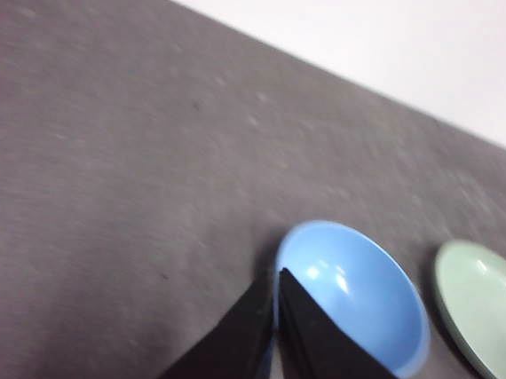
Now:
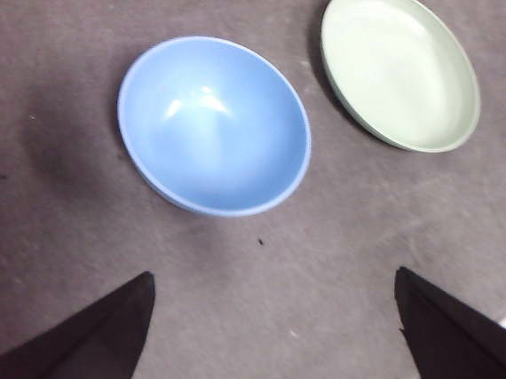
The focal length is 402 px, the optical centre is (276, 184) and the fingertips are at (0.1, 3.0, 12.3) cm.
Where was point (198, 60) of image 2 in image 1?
[342, 245]
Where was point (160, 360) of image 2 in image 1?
out of view
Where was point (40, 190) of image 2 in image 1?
[186, 297]
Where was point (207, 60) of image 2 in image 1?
[349, 249]
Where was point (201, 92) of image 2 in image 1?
[335, 270]
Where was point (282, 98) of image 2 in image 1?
[407, 302]
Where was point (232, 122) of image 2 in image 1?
[353, 305]
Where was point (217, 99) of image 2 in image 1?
[346, 282]
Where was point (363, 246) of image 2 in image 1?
out of view
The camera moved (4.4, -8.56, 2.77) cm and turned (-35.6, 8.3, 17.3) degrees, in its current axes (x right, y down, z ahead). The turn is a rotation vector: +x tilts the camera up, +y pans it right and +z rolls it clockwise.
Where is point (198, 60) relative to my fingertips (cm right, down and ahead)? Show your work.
Same point in image 1: (342, 245)
Lens distortion: small
With the camera's turn undone = (342, 245) rotated by (35.6, -8.3, -17.3) degrees = (262, -33)
Parallax in y = -33 − 60 = -93 px
Pixels from centre = -33 − 184 = -217 px
Depth = (focal length × move down − pixels from centre × move ahead) ÷ parallax = (402 × (-8.56) − (-217) × 2.77) ÷ (-93) = (-3441.12 − (-601.09)) ÷ (-93) = -2840.03 ÷ (-93) = 30.5 cm
Right of the camera = (x − centre x) × depth ÷ focal length = (198 − 276) × 30.5 ÷ 402 = -5.9 cm
Down from the camera = (y − centre y) × depth ÷ focal length = (60 − 184) × 30.5 ÷ 402 = -9.4 cm
From the fingertips = (right, down, depth) − fingertips = (-5.9, -9.4, 30.5) − (0.1, 3.0, 12.3) = (-6.0, -12.4, 18.2) cm
Between the fingers? no
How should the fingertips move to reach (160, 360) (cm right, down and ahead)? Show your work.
Same point in image 1: out of view, so can't triangulate
Depth ≈ 26.7 cm
Right of the camera = (x − centre x) × depth ÷ focal length = (160 − 276) × 26.7 ÷ 402 = -7.7 cm
Down from the camera = (y − centre y) × depth ÷ focal length = (360 − 184) × 26.7 ÷ 402 = 11.7 cm
From the fingertips = (right, down, depth) − fingertips = (-7.7, 11.7, 26.7) − (0.1, 3.0, 12.3) = (-7.8, 8.7, 14.4) cm
Between the fingers? no
